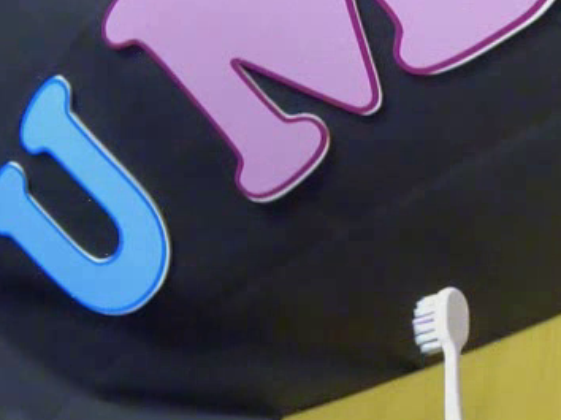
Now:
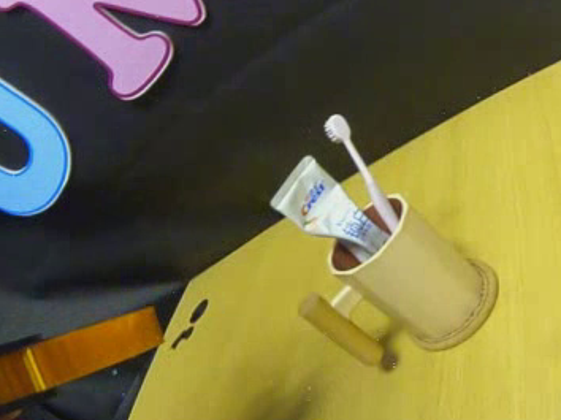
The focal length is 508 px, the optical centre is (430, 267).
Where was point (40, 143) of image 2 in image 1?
[133, 232]
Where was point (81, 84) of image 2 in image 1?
[197, 167]
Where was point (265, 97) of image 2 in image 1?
[436, 230]
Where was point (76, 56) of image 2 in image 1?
[197, 127]
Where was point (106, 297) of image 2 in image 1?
[183, 417]
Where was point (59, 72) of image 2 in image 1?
[171, 144]
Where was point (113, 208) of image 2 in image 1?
[210, 326]
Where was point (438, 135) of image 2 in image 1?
out of view
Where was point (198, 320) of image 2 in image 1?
out of view
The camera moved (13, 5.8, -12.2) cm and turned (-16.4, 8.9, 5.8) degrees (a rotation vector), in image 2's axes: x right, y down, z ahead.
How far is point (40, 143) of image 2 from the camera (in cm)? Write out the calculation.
In image 1: (133, 232)
Lens distortion: too large to triangulate
Estimated depth ≈ 56.9 cm
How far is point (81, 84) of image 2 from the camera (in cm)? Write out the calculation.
In image 1: (197, 167)
Lens distortion: too large to triangulate
Estimated depth ≈ 51.3 cm
